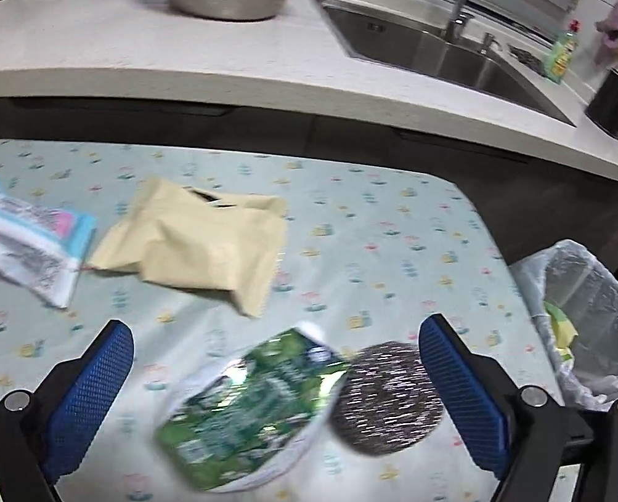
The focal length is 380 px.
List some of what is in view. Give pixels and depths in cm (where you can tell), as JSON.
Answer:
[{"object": "flowered tablecloth", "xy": [365, 231], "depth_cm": 36.8}, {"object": "crumpled green wrapper", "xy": [248, 410], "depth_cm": 20.9}, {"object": "bin", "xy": [599, 324]}, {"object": "beige paper bag", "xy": [198, 244], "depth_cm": 26.8}, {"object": "white-and-pink tissue pack", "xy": [23, 238], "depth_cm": 21.5}]

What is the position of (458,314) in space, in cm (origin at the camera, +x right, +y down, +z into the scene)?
(13.8, 6.0, 32.9)

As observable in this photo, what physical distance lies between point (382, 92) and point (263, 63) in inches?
6.06

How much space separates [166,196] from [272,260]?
0.326 feet

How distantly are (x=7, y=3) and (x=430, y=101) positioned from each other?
808 mm

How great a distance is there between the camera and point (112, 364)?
0.314 ft

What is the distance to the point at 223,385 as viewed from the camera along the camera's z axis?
0.215m

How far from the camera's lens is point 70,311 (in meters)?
0.240

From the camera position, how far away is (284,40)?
19.34 inches

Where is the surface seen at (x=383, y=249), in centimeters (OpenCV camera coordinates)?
(7.1, -0.1, 35.8)

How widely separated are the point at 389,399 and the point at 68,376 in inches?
7.53

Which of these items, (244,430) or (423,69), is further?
(423,69)

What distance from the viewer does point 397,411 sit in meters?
0.220

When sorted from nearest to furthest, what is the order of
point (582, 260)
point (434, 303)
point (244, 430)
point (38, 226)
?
point (244, 430) < point (38, 226) < point (434, 303) < point (582, 260)

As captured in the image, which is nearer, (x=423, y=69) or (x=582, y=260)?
(x=582, y=260)

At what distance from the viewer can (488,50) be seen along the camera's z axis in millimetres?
871

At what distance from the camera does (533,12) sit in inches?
36.15

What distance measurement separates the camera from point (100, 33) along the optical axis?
0.397 metres
